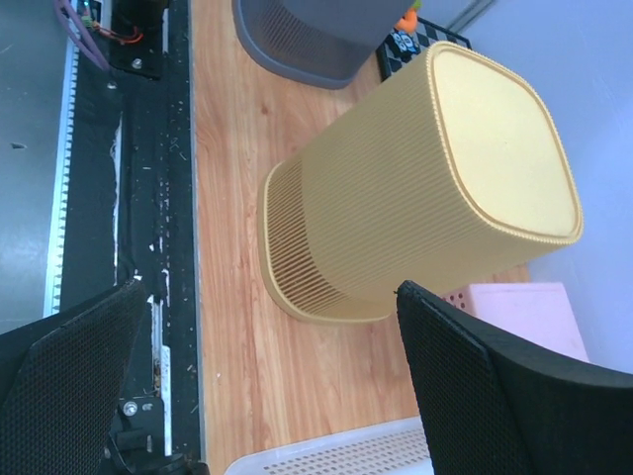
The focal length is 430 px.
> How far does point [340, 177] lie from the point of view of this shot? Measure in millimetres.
Around 454 millimetres.
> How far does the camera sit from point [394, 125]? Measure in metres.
I'd estimate 0.400 metres.
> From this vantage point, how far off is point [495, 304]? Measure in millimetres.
674 millimetres.
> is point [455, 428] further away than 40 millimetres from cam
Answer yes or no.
Yes
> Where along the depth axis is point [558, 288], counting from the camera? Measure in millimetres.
790 millimetres, roughly.
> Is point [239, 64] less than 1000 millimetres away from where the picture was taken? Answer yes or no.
Yes
